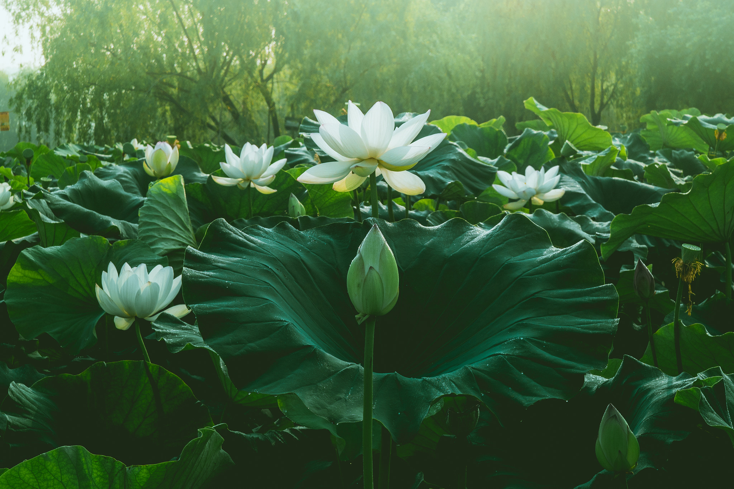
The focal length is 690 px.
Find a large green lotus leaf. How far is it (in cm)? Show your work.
Position in the image: (432, 329)
Endpoints: (186, 300), (614, 323)
Size in pixels = sqrt((614 - 186)^2 + (323 - 300)^2) = 429 px
Real size ≈ 55.4 cm
Depth = focal length * real size / size in pixels = 690 * 55.4 / 429 = 89.1 cm
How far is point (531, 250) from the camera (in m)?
0.99
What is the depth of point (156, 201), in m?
1.38
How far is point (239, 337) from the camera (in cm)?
79.4
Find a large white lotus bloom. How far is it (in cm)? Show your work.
Position in the image: (370, 149)
Endpoints: (298, 178), (440, 141)
Size in pixels = sqrt((440 - 298)^2 + (178 - 141)^2) = 147 px
Real size ≈ 20.3 cm
Depth = focal length * real size / size in pixels = 690 * 20.3 / 147 = 95.3 cm
